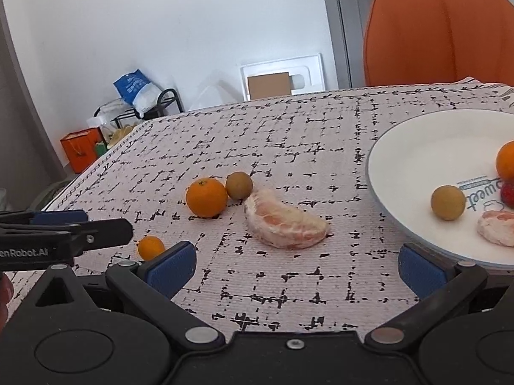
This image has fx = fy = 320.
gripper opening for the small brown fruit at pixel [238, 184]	2.6 cm
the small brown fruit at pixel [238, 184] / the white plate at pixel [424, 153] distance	17.8 cm
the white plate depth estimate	28.0 cm
